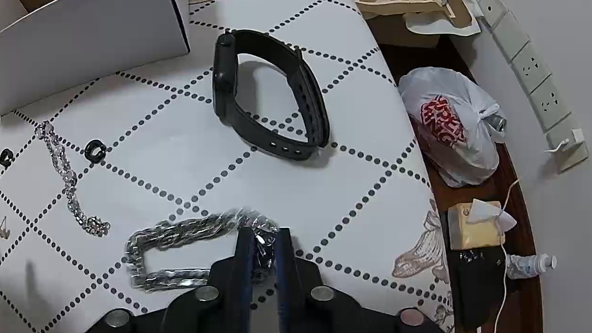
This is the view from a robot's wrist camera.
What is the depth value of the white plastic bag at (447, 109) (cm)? 44.8 cm
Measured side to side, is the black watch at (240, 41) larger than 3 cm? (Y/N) Y
